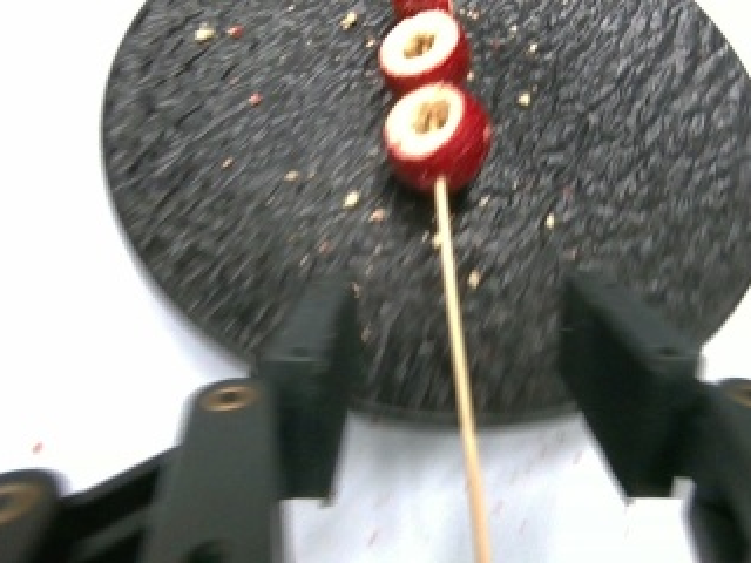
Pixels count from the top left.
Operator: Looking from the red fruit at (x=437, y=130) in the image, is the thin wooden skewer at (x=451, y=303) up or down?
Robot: down
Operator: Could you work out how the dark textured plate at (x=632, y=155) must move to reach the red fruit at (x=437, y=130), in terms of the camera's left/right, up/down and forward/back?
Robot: left by 6.7 cm, up by 0.0 cm, back by 2.7 cm
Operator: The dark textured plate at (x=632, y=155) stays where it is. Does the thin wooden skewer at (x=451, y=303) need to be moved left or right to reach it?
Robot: right
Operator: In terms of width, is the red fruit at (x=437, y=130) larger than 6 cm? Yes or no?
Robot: no
